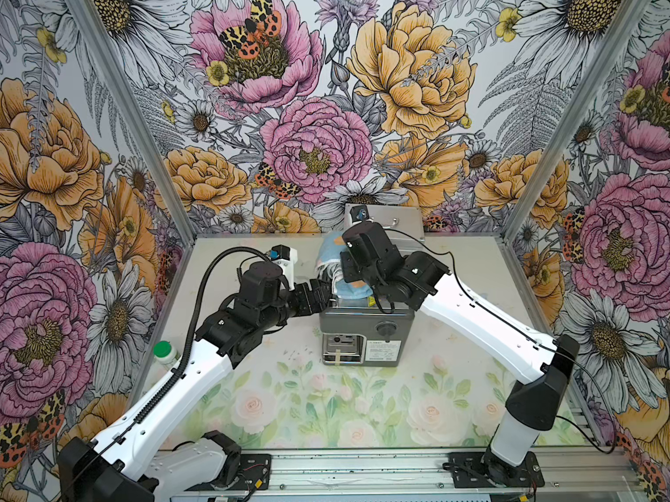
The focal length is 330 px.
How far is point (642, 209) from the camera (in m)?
0.731
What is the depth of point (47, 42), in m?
0.655
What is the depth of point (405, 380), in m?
0.900
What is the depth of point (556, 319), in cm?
101.8
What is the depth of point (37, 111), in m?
0.635
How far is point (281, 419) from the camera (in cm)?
83.2
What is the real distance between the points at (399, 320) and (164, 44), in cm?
85.3
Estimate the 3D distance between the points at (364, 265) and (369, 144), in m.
0.569
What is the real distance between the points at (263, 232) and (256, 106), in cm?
47.9
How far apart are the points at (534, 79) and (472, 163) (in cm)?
25.7
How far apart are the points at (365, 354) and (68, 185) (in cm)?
76.2
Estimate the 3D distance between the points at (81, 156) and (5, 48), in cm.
21.3
